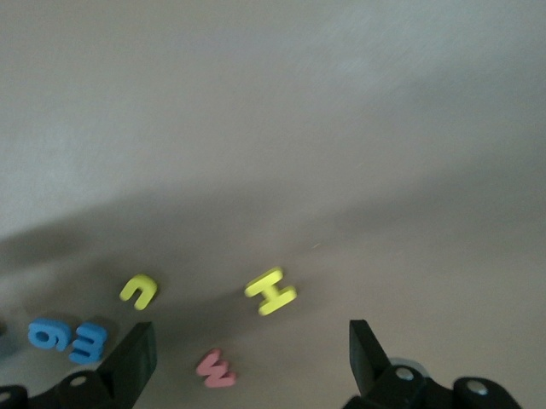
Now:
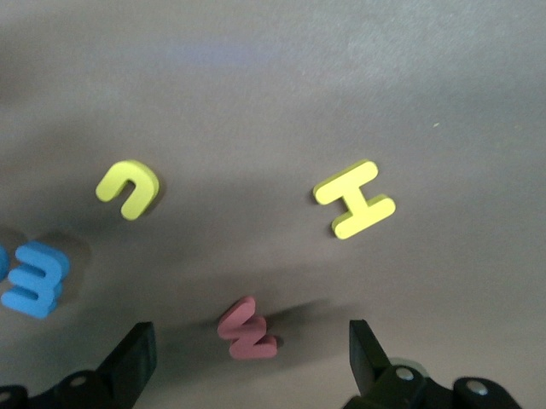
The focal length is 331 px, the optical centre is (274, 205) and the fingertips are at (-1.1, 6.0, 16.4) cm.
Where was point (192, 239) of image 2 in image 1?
[177, 318]
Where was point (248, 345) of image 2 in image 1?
[216, 378]
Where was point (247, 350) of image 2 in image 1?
[216, 382]
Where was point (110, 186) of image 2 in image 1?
[127, 292]
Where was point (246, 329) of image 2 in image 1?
[214, 368]
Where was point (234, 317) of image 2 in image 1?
[206, 361]
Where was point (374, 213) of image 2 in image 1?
[281, 300]
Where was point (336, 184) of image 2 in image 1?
[257, 284]
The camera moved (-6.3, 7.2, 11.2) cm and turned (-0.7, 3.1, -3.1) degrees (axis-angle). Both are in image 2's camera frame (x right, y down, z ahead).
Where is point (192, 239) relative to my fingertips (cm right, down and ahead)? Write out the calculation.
Match in image 1: (177, 318)
Lens distortion: small
Without the rotation = (177, 318) rotated by (0.7, -3.1, 3.1) degrees = (152, 310)
Shift in y = 310 - 239 = 71 px
Pixels from centre = 310 - 205 = 105 px
Depth = (focal length * move down - pixels from centre * move ahead) / shift = (331 * 7.2 - 105 * 11.2) / 71 = (2383.2 - 1176) / 71 = 1207.2 / 71 = 17.0 cm
Right of the camera = (x - centre x) * depth / focal length = (192 - 274) * 17.0 / 331 = -4.2 cm
Down from the camera = (y - centre y) * depth / focal length = (239 - 205) * 17.0 / 331 = 1.7 cm
Offset = (right, down, depth) - fingertips = (-4.2, 1.7, 17.0) - (-1.1, 6.0, 16.4) = (-3.1, -4.3, 0.6) cm
Would closing now pinch that exact spot? no
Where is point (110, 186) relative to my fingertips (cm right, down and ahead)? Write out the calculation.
Match in image 1: (127, 292)
Lens distortion: small
Without the rotation = (127, 292) rotated by (0.7, -3.1, 3.1) degrees = (101, 281)
Shift in y = 281 - 186 = 95 px
Pixels from centre = 281 - 205 = 76 px
Depth = (focal length * move down - pixels from centre * move ahead) / shift = (331 * 7.2 - 76 * 11.2) / 95 = (2383.2 - 851.2) / 95 = 1532 / 95 = 16.1 cm
Right of the camera = (x - centre x) * depth / focal length = (110 - 274) * 16.1 / 331 = -8.0 cm
Down from the camera = (y - centre y) * depth / focal length = (186 - 205) * 16.1 / 331 = -0.9 cm
Offset = (right, down, depth) - fingertips = (-8.0, -0.9, 16.1) - (-1.1, 6.0, 16.4) = (-6.9, -6.9, -0.3) cm
Would closing now pinch that exact spot? no
